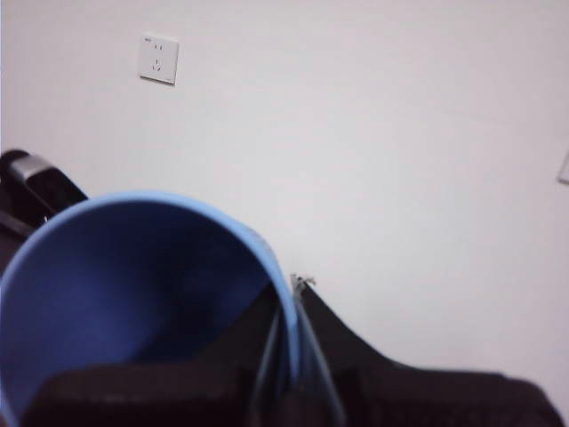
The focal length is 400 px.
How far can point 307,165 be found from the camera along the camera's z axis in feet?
2.805

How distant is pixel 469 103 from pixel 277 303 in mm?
794

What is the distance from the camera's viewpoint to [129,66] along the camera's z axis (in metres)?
0.885

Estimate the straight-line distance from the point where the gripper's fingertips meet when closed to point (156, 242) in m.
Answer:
0.068

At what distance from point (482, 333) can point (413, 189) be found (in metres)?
0.341

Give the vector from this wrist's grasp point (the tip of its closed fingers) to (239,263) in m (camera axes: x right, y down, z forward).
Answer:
(-0.027, 0.001, 0.075)

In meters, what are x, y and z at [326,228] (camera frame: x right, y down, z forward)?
(0.077, 0.035, 0.878)

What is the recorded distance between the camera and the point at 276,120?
0.848m

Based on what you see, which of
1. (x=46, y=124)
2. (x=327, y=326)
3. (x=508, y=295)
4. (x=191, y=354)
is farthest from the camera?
(x=46, y=124)

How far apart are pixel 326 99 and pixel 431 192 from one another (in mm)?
288

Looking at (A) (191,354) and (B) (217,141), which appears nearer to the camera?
(A) (191,354)

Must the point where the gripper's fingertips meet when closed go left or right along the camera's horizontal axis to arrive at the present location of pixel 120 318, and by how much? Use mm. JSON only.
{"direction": "left", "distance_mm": 67}

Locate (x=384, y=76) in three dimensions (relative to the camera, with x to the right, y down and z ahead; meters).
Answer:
(0.183, -0.269, 0.794)

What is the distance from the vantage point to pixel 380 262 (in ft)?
2.865

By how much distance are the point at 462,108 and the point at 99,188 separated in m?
0.834

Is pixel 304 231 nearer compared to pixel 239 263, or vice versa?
pixel 239 263

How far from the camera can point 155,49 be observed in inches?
34.06

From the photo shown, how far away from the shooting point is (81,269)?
13.8 cm

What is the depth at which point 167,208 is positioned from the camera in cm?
14.6

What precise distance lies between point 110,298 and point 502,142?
0.811 m

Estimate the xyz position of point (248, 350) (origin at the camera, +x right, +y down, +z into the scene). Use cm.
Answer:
(-0.9, 2.9, 8.6)

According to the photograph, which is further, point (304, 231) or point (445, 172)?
point (304, 231)

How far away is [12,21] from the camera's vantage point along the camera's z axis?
35.86 inches

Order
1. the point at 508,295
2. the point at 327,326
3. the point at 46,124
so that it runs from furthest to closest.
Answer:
the point at 46,124 → the point at 508,295 → the point at 327,326

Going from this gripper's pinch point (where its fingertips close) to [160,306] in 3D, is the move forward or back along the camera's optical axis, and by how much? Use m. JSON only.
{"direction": "forward", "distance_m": 0.049}

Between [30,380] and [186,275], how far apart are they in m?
0.090

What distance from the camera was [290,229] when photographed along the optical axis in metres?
0.896
